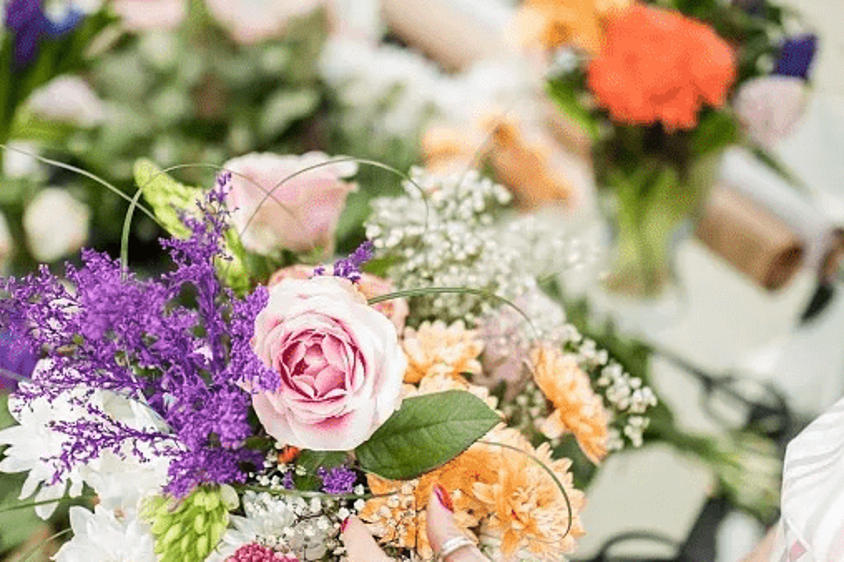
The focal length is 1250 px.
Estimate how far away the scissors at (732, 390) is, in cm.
122.9
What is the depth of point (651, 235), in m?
1.312
